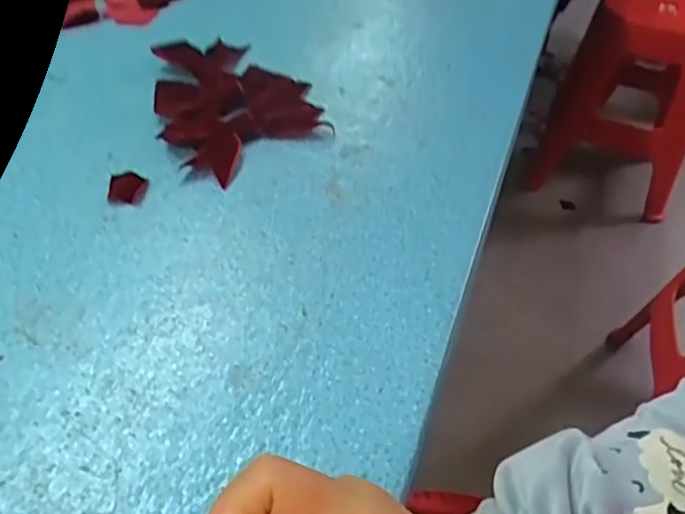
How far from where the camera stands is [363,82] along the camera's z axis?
0.614 metres

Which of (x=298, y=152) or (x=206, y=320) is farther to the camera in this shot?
(x=298, y=152)

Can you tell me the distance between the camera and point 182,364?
37.7cm

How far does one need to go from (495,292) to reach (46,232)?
101.2 cm

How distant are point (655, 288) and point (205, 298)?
1460mm

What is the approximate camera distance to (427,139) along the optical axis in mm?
568

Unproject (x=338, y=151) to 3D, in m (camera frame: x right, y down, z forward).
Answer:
(-0.003, -0.090, 0.538)

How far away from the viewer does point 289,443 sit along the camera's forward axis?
347mm

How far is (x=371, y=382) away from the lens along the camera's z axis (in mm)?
379

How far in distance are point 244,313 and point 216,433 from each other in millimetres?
86

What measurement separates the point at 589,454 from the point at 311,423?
0.148m

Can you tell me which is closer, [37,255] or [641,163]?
[37,255]

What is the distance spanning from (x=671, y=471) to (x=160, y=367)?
0.277 m

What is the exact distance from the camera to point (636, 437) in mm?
321

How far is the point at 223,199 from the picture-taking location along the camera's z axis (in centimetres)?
48.0

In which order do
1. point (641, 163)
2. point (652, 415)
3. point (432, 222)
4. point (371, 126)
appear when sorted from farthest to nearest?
1. point (641, 163)
2. point (371, 126)
3. point (432, 222)
4. point (652, 415)

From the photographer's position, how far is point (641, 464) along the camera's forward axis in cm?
30.1

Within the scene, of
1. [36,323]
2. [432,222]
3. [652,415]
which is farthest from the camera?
[432,222]

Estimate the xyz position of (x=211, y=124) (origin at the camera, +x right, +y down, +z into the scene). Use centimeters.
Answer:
(-11.0, -11.1, 52.8)

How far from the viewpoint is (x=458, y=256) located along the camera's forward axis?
18.08 inches

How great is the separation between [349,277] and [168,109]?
235 millimetres

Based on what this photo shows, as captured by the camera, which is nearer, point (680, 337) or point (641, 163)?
point (680, 337)

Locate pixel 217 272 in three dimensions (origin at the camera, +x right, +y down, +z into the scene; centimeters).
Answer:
(-8.5, 1.1, 42.7)
